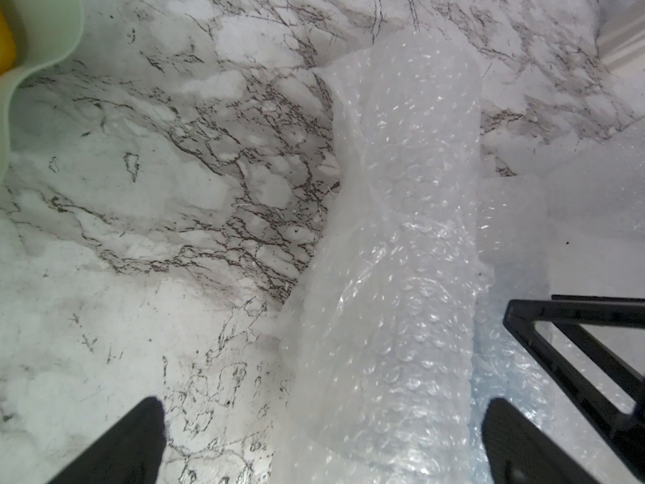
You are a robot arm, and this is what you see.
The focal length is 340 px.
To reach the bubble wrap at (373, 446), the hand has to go right.
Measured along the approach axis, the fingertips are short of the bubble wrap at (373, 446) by 2.1 cm.
